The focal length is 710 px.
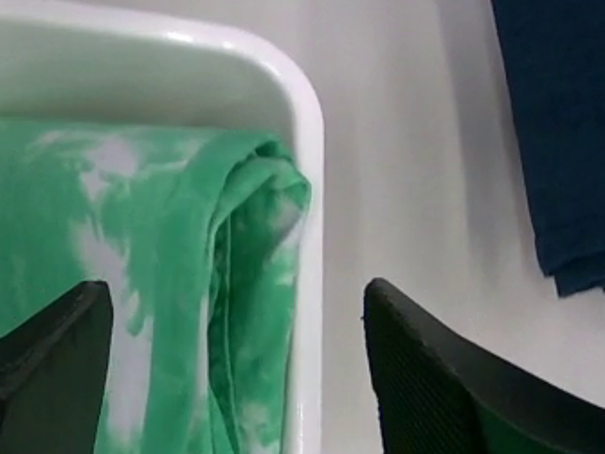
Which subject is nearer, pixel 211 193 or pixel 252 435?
pixel 211 193

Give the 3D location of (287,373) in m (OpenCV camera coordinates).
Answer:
(-0.006, 0.053, 0.257)

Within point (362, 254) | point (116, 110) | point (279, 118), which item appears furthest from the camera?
point (362, 254)

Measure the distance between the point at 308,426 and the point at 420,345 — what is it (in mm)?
155

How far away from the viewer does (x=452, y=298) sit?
0.47 m

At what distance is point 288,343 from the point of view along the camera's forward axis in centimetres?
25.8

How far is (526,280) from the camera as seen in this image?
483mm

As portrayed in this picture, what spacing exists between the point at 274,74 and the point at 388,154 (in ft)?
0.69

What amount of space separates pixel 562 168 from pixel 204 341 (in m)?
0.24

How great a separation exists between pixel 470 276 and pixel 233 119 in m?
0.23

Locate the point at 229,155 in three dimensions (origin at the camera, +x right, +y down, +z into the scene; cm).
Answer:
(-2.4, -2.3, 22.9)

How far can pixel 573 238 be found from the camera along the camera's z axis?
369 millimetres

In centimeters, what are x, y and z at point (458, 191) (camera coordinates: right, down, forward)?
(10.3, -2.4, 48.3)

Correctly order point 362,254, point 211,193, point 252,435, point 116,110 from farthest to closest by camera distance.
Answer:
point 362,254 → point 116,110 → point 252,435 → point 211,193

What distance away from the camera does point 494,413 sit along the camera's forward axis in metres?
0.08

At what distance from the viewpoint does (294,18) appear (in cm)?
47.6

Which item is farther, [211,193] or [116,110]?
[116,110]

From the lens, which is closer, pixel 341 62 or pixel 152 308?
pixel 152 308

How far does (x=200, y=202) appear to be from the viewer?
0.710 feet

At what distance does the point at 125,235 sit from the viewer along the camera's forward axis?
0.23 meters

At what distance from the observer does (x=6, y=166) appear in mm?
290

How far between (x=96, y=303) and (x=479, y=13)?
1.492ft

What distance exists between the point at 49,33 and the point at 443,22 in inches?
12.82
